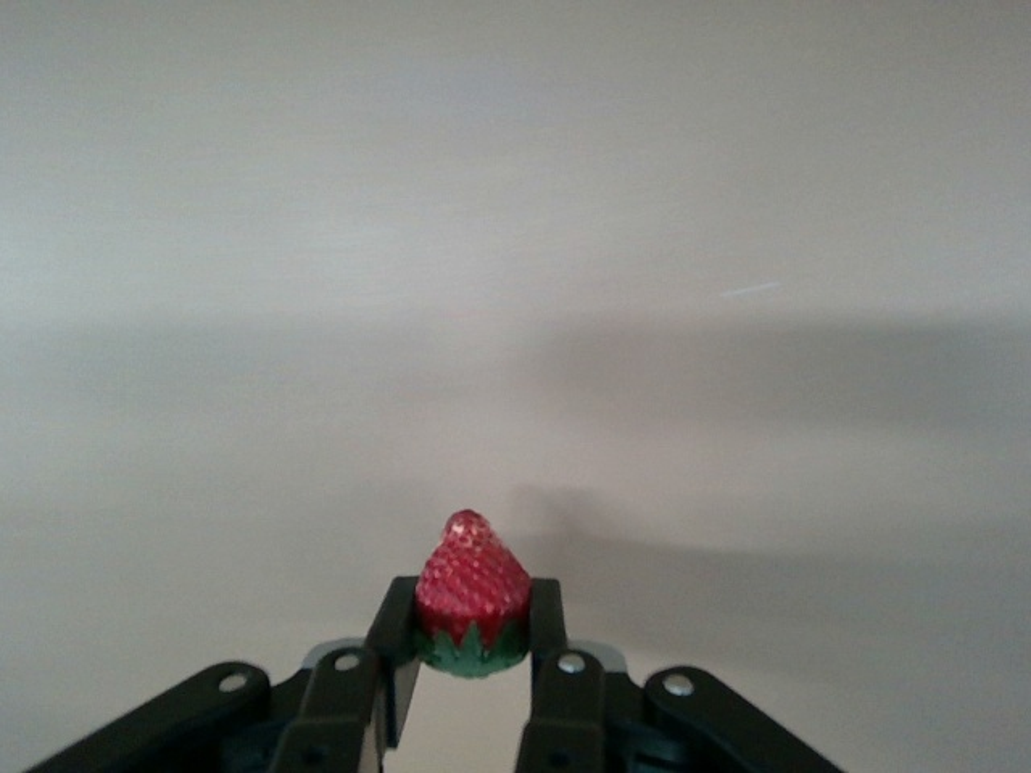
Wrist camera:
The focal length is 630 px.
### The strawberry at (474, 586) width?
Just about 2.6 centimetres.

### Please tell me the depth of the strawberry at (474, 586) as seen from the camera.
13.9 centimetres from the camera.

